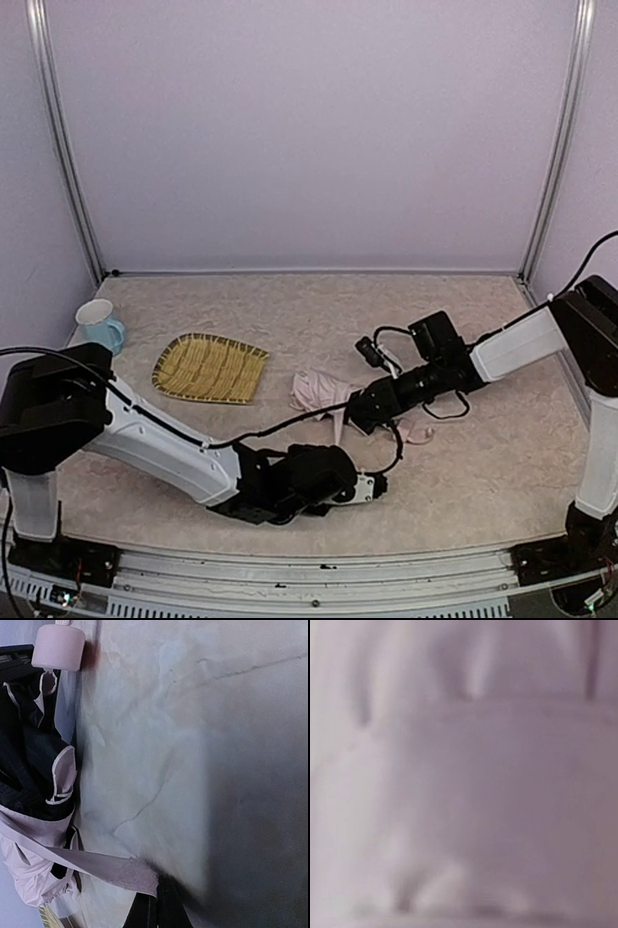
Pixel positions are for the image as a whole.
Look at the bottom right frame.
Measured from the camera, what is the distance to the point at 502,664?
71 millimetres

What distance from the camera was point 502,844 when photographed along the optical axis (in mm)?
65

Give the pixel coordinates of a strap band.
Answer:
(510,829)

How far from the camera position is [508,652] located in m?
0.071

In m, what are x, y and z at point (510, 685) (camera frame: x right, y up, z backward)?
(0.005, 0.010, -0.070)

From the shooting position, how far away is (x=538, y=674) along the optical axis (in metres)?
0.070

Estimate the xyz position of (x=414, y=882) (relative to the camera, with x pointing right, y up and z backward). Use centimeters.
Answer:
(-0.5, -1.1, -6.6)

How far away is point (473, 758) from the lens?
6.8cm

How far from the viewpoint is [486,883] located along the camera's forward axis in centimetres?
6.3

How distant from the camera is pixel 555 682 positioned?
70 mm

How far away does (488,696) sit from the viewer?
2.75 inches
